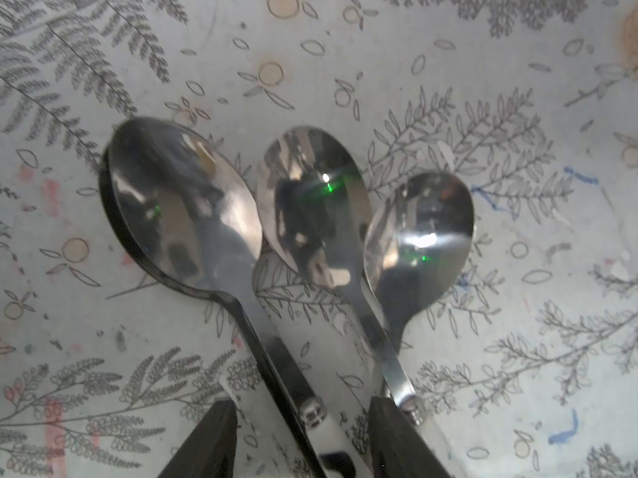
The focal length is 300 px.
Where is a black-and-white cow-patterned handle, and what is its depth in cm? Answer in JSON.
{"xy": [344, 467], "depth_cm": 9.0}
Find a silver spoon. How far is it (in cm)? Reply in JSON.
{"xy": [418, 244], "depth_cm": 9.3}
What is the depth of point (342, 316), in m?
0.104
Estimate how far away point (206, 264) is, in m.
0.093
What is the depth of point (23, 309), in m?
0.099
